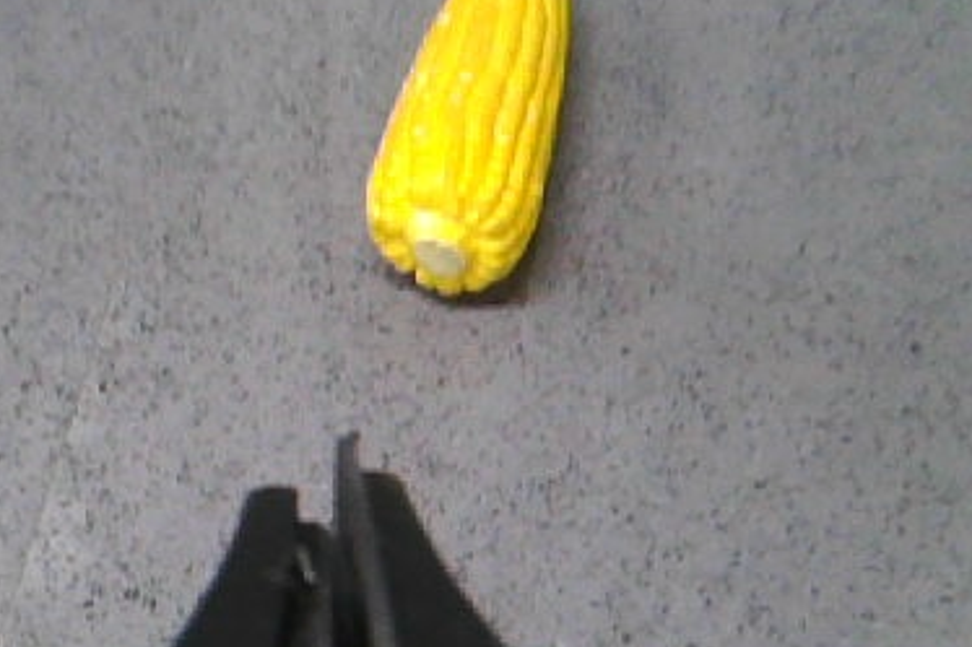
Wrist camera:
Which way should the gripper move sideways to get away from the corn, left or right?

Left

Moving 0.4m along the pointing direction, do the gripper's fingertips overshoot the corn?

Yep

